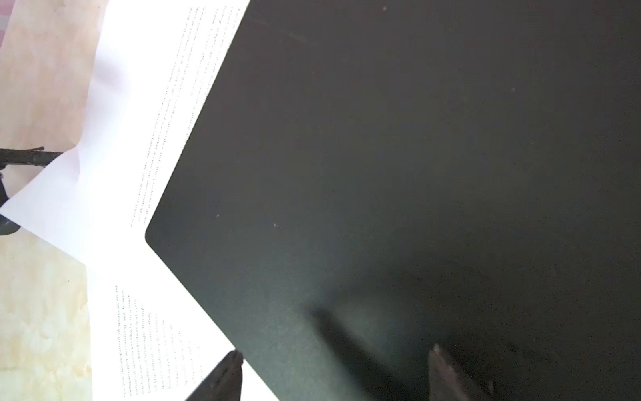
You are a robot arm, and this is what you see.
How much extra depth does the spot at 120,251 have over the spot at 491,297? 10.0 centimetres
Distance of the spot at 462,21 from the lens? 10.1 centimetres
I need to know if the spot at 228,231 is closer than 20 centimetres to the camera. (yes/no) yes
So how far away from us is the spot at 199,258 in this picture? 14.9 centimetres
The spot at 369,49 — depth? 11.8 centimetres
